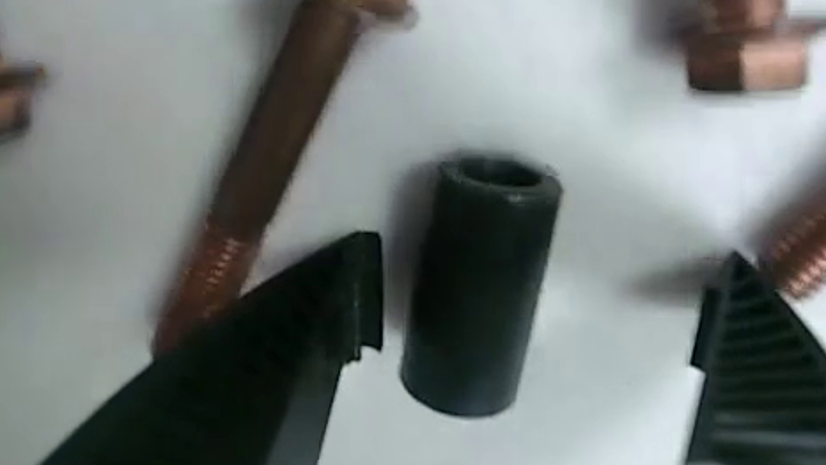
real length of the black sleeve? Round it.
approx. 4 cm
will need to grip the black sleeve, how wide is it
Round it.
approx. 2 cm
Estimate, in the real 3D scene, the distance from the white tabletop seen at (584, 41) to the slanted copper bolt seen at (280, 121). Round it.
approx. 4 cm
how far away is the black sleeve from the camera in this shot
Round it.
approx. 11 cm
